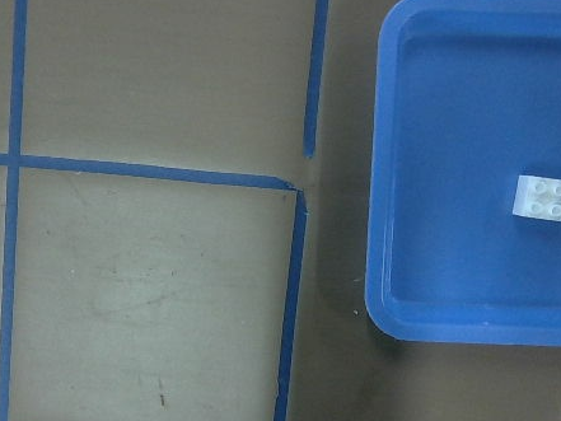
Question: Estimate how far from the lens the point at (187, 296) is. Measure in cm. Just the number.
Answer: 49.5

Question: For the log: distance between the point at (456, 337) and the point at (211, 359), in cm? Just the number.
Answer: 19.9

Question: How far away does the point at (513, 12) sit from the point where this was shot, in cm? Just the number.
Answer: 45.6

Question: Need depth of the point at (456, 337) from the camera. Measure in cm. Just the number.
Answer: 45.7

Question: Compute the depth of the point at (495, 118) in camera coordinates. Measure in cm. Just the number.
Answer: 47.7

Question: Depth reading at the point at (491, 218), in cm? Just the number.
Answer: 49.0

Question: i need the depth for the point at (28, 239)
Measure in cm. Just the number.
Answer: 48.6

